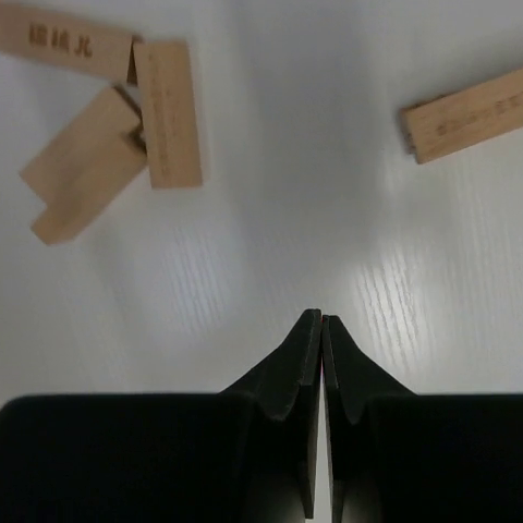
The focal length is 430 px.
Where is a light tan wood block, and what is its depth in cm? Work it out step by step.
Location: (119, 160)
Endpoints: (75, 179), (105, 207)
Span in the image = √((105 - 75)² + (207 - 179)²) = 41 px
Physical span ≈ 2.2 cm
Depth = focal length × physical span / span in the image = 430 × 2.2 / 41 = 23.1 cm
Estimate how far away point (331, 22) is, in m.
0.223
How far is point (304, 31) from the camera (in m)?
0.224
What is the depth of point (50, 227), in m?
0.233
